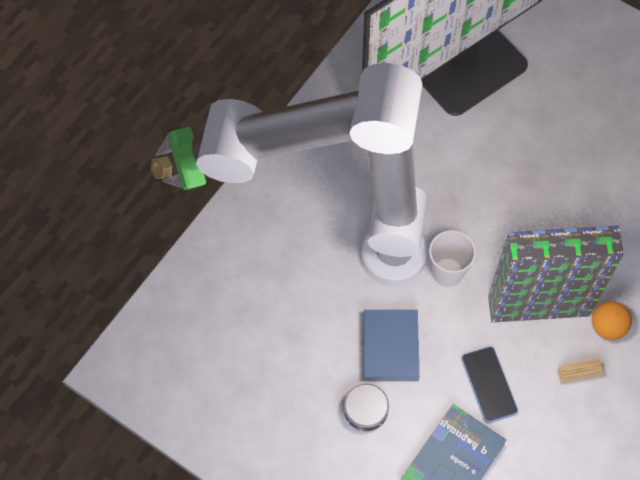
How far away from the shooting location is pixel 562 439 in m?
2.196

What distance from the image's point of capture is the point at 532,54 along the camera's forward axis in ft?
8.364

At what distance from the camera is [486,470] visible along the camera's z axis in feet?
7.038

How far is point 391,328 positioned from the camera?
226.0cm

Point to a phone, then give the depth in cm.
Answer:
(489,384), 223.4 cm

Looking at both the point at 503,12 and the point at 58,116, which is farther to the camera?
the point at 58,116

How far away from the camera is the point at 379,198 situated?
2.065 metres

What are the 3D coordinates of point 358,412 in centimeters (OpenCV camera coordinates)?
(7.2, 32.1, 218.6)

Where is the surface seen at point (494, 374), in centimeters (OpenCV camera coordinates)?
(33.3, 25.6, 224.2)

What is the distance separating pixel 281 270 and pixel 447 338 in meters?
0.355

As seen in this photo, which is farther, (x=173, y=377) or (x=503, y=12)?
(x=503, y=12)

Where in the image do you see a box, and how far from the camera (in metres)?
(391, 345), 2.246 metres

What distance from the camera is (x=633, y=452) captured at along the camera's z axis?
86.02 inches

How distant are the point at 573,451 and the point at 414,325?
0.377 metres

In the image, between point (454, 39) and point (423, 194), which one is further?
point (454, 39)

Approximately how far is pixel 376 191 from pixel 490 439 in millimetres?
514

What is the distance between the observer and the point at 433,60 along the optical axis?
2.388 meters

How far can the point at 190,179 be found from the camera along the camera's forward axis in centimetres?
208.8

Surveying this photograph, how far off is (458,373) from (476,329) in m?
0.098
